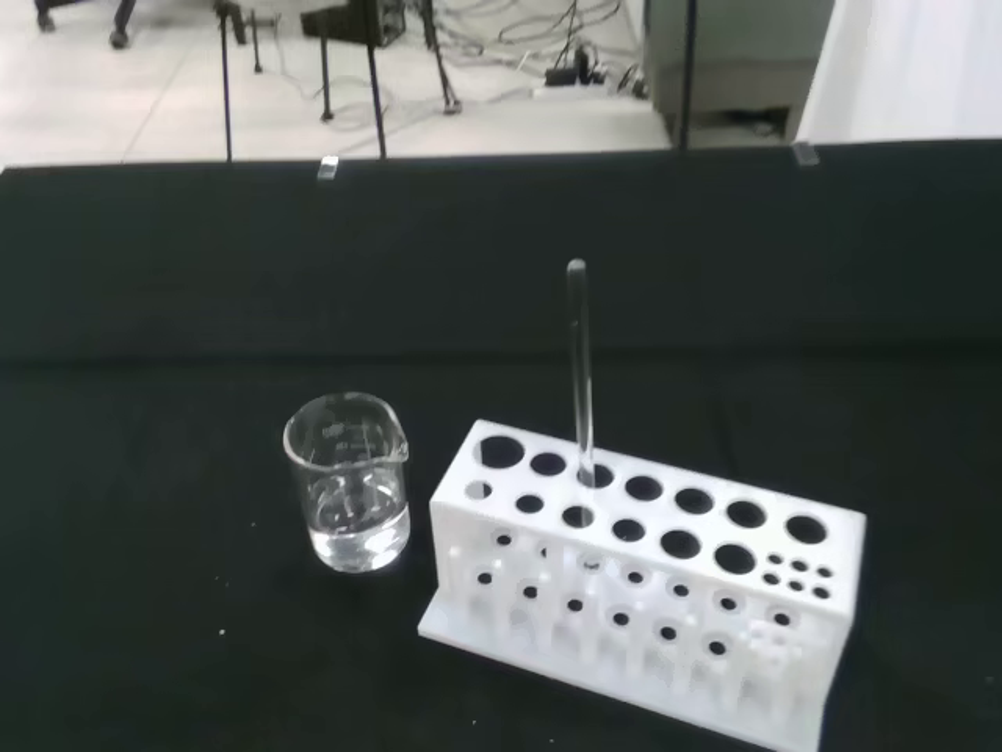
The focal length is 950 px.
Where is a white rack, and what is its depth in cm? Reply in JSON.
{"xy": [642, 589], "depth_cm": 51.5}
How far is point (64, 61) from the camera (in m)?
3.114
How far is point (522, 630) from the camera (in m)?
0.562
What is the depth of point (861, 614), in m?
0.572
